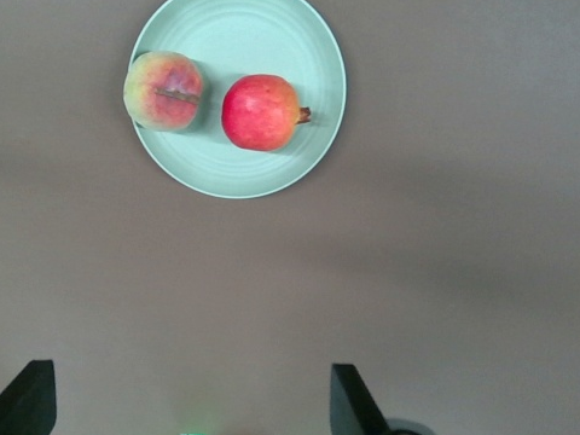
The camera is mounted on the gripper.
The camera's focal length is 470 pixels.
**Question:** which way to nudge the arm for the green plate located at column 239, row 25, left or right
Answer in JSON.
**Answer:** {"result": "right"}

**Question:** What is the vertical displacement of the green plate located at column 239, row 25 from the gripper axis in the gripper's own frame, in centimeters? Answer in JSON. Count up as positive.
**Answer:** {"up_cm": 20.5}

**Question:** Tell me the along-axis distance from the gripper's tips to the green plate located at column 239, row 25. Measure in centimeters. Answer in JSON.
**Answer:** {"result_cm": 34.6}

